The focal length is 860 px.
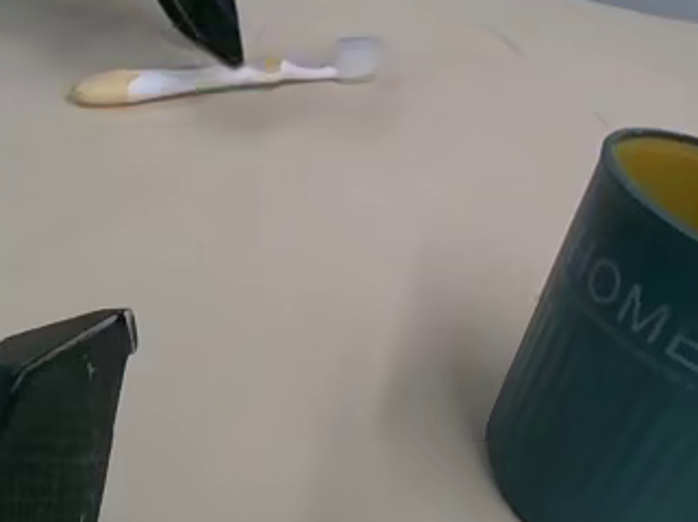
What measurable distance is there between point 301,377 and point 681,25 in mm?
780

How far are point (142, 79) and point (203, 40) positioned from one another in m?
0.03

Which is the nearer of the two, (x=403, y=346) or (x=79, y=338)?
(x=79, y=338)

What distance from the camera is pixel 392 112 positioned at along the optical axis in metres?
0.45

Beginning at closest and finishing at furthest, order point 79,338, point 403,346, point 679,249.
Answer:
1. point 79,338
2. point 679,249
3. point 403,346

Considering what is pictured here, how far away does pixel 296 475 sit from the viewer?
22.6cm

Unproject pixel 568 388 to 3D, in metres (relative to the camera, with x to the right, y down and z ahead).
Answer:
(0.054, 0.031, 0.207)

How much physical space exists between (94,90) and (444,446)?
0.739 feet

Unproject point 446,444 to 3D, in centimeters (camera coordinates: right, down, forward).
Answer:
(2.9, 5.4, 25.0)

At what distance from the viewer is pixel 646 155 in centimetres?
21.9

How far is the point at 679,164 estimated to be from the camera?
22.7 centimetres

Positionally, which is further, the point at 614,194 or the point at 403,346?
the point at 403,346

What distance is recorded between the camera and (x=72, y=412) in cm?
8.3

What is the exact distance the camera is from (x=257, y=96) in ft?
1.39

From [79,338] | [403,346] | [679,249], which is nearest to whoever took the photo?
[79,338]

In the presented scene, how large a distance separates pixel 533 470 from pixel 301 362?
79mm

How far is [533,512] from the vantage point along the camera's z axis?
0.23m

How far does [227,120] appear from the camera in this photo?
397 millimetres

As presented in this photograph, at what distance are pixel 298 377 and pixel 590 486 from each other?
0.300ft

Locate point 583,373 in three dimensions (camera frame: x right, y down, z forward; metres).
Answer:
(0.056, 0.027, 0.202)

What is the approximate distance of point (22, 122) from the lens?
1.153 feet

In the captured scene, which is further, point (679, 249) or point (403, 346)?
point (403, 346)

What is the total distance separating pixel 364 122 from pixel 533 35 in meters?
0.30
